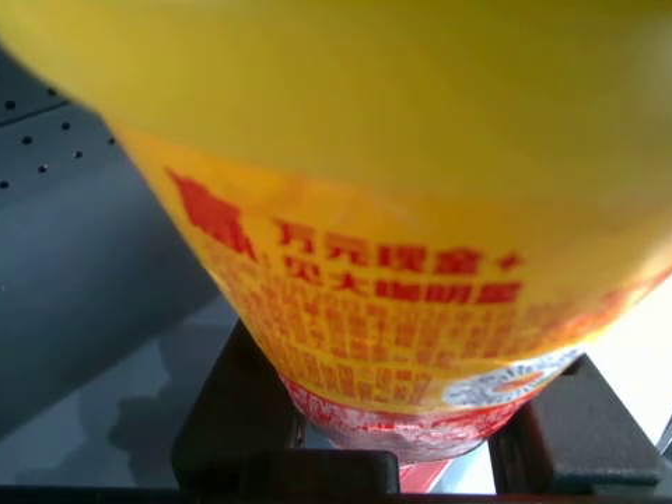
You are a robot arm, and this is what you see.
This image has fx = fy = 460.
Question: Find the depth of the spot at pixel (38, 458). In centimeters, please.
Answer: 22 centimeters.

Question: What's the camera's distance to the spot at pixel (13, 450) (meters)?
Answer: 0.22 meters.

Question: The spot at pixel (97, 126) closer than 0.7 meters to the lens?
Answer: Yes.

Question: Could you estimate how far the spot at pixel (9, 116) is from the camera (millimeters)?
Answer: 290 millimeters.

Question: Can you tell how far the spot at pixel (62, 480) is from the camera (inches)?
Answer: 9 inches.

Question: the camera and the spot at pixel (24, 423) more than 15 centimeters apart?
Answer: Yes.

